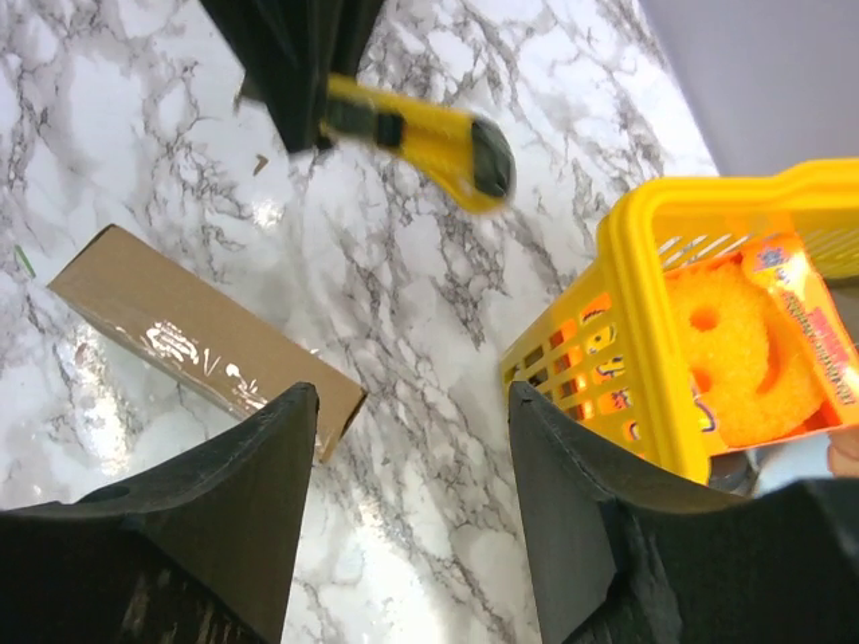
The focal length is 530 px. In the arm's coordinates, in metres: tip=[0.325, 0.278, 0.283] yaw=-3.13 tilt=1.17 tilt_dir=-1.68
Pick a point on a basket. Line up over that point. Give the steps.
Basket: pixel (600, 352)
Where the gripper would land: (343, 438)
Offset right in the picture ~ 0.114 m
Offset up in the picture ~ 0.037 m
Picture right, in the arm's axes = (cos(yaw), sin(yaw)) = (cos(-3.13), sin(-3.13)) = (-1.000, -0.012)
Picture up, in the arm's axes = (-sin(yaw), cos(yaw)) = (0.012, -1.000)
Move = offset right * picture right + offset up * picture up = 0.114 * (-1.000, -0.012) + 0.037 * (0.012, -1.000) = (-0.114, -0.038) m
Target = tip + move = (0.325, 0.278) + (-0.114, -0.038) = (0.211, 0.240) m
Distance to move = sqrt((-0.114)**2 + (-0.038)**2) = 0.120 m
Lined up already (within 0.02 m)? 0.120 >= 0.02, so no
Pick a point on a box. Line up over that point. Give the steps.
Box: pixel (156, 309)
Where the gripper would land: (343, 438)
Offset right in the picture ~ -0.109 m
Offset up in the picture ~ 0.070 m
Picture right, in the arm's axes = (cos(yaw), sin(yaw)) = (cos(-3.13), sin(-3.13)) = (-1.000, -0.012)
Picture up, in the arm's axes = (-sin(yaw), cos(yaw)) = (0.012, -1.000)
Move = offset right * picture right + offset up * picture up = -0.109 * (-1.000, -0.012) + 0.070 * (0.012, -1.000) = (0.110, -0.069) m
Target = tip + move = (0.325, 0.278) + (0.110, -0.069) = (0.435, 0.209) m
Distance to move = sqrt(0.110**2 + (-0.069)**2) = 0.130 m
Lined up already (within 0.02 m)? 0.130 >= 0.02, so no
